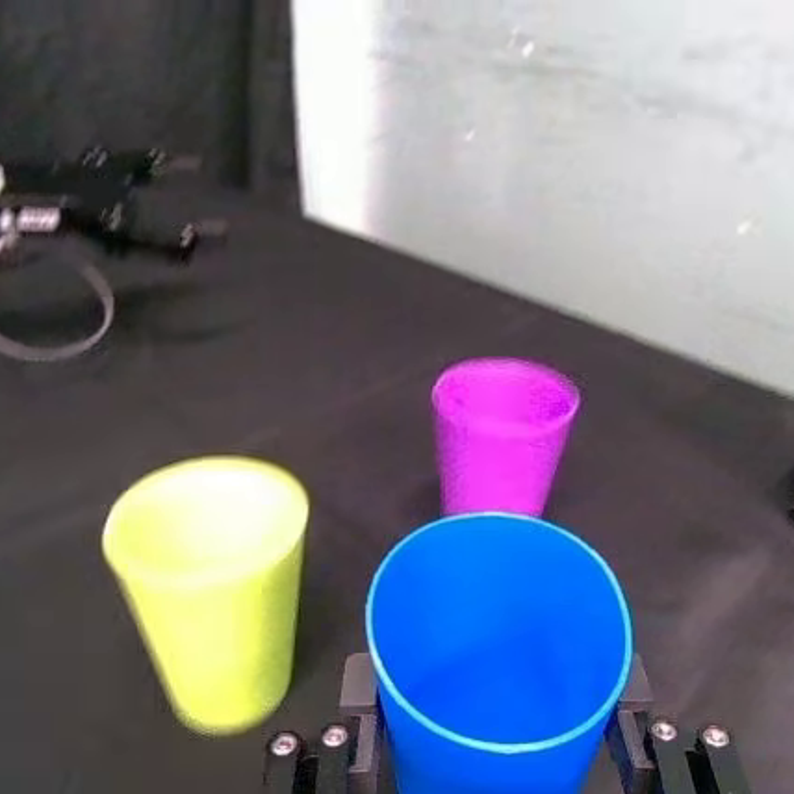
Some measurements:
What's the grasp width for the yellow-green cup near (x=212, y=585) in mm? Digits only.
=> 58
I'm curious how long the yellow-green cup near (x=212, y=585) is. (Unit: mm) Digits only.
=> 97
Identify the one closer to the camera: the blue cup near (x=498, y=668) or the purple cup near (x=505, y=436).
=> blue cup
